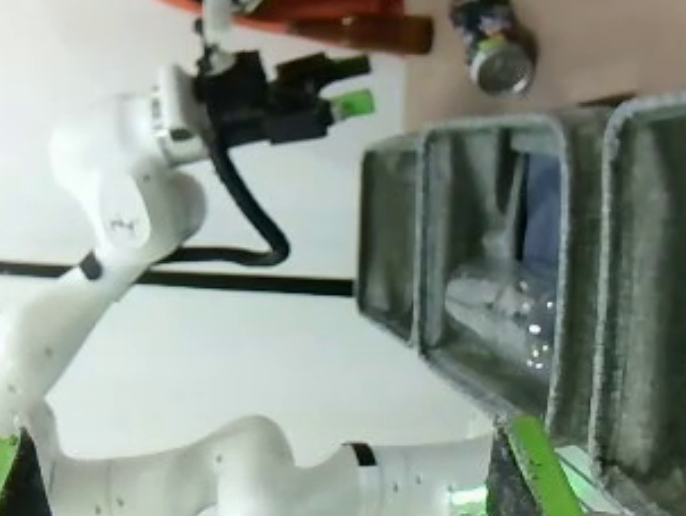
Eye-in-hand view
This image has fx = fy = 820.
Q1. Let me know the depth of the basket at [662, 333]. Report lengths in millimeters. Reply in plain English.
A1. The camera is separated from the basket at [662, 333] by 455 millimeters.

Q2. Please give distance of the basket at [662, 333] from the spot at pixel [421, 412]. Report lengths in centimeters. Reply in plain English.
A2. The basket at [662, 333] and the spot at pixel [421, 412] are 127.3 centimeters apart.

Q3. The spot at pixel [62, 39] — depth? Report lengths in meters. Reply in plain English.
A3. The distance from the camera to the spot at pixel [62, 39] is 1.439 meters.

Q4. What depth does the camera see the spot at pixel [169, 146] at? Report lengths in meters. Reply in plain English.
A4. The range from the camera to the spot at pixel [169, 146] is 0.762 meters.

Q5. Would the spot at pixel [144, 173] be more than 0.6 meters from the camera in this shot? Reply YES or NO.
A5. YES

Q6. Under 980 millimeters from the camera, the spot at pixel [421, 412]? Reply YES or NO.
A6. NO

